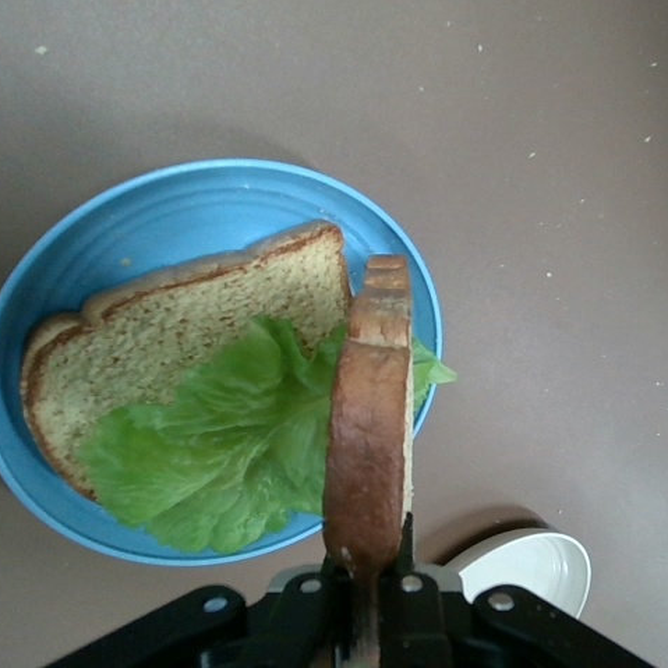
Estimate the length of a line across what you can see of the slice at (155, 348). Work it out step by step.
Physical size ≈ 14.8 cm
Edges: (32, 433), (336, 226)
Size in pixels = sqrt((336 - 32)^2 + (433 - 226)^2) = 368 px
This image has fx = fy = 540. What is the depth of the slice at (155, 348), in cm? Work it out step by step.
Depth = focal length * physical size / size in pixels = 540 * 14.8 / 368 = 21.7 cm
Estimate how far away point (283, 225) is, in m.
0.24
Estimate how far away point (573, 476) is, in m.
0.44
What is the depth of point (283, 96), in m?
0.23
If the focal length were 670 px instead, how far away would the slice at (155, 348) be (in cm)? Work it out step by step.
Depth = focal length * physical size / size in pixels = 670 * 14.8 / 368 = 26.9 cm
